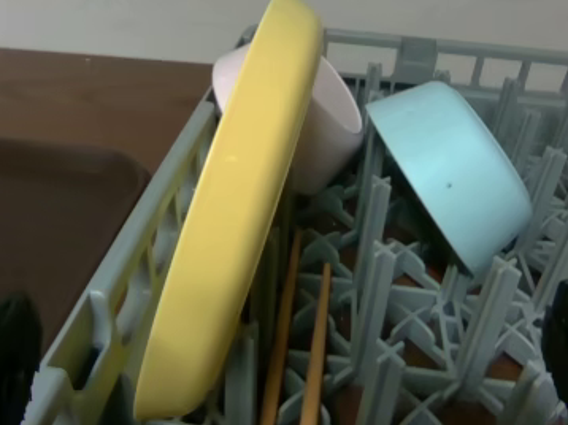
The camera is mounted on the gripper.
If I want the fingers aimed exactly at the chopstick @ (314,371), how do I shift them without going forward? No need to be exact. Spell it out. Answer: Right one centimetre, down thirteen centimetres.
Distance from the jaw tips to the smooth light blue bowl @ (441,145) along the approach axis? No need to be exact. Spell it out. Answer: Seventeen centimetres.
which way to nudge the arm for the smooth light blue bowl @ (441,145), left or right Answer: Right.
